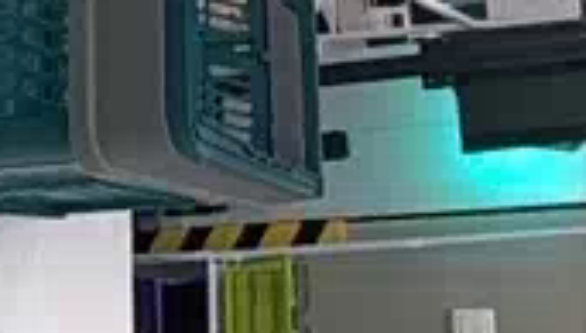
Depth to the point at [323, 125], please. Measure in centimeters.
245.7 centimeters
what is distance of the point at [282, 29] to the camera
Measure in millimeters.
628 millimeters
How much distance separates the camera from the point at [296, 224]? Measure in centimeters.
242.5 centimeters
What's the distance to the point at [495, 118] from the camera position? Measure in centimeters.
164.3 centimeters
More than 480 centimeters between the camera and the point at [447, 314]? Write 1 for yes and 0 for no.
0
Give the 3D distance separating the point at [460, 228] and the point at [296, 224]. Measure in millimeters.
522 millimeters
